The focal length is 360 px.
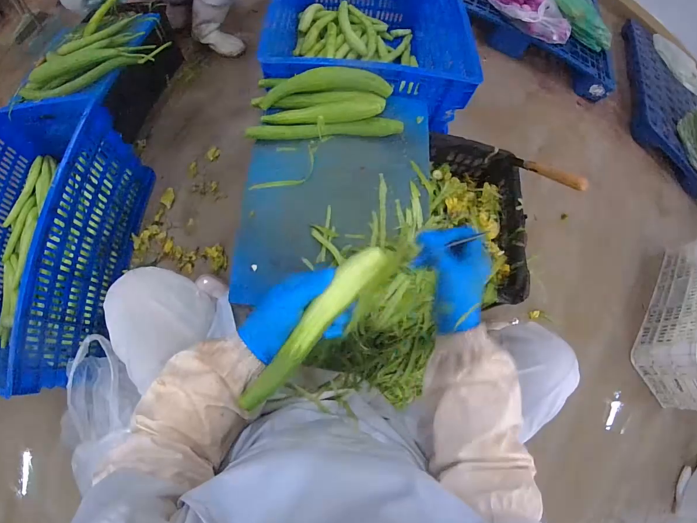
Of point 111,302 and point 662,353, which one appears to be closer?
point 111,302

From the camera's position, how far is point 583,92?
1122 mm

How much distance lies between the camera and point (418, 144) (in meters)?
0.694

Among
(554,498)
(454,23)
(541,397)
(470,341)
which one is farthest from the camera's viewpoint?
(554,498)

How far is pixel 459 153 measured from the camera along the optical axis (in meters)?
0.792

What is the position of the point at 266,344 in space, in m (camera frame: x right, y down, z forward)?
(-0.091, 0.091, 0.384)

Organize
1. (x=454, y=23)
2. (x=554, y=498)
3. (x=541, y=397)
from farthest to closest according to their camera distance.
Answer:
(x=554, y=498)
(x=454, y=23)
(x=541, y=397)

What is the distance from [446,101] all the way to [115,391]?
1.001 meters

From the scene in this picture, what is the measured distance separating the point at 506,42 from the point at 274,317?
1370 millimetres

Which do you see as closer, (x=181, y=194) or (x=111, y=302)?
(x=111, y=302)

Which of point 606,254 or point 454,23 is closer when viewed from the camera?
point 454,23

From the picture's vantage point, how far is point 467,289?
39.4cm

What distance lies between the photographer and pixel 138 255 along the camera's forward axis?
896 mm

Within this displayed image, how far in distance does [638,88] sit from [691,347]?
1.224 m

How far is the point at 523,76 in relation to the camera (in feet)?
3.716

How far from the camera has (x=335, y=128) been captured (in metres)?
0.636

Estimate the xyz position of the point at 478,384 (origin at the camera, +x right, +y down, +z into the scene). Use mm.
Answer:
(148, 136, 369)

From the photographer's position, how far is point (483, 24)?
1.115m

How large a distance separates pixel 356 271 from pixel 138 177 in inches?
33.09

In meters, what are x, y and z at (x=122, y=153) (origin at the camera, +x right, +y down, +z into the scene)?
(-0.611, -0.308, 0.804)

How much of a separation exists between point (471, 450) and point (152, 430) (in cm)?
35.7

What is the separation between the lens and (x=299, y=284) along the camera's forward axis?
0.410m

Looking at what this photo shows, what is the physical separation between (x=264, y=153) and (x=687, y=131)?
1763 mm
